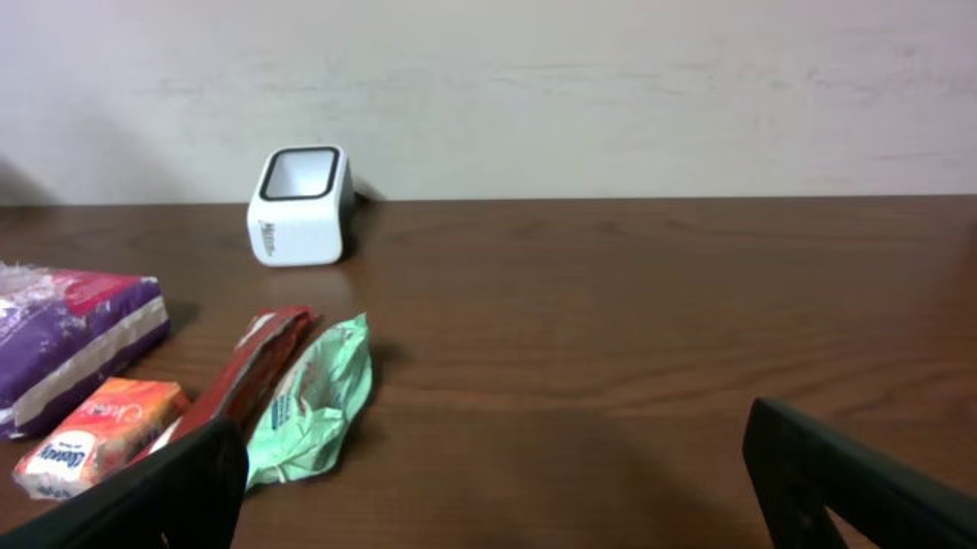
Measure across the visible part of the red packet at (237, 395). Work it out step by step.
Real span ≈ 2.9 cm
Endpoints: (217, 378), (253, 408)
Apparent span = √((253 − 217)² + (408 − 378)²) = 47 px
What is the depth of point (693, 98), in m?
0.53
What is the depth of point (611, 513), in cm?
25.5
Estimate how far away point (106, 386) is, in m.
0.31
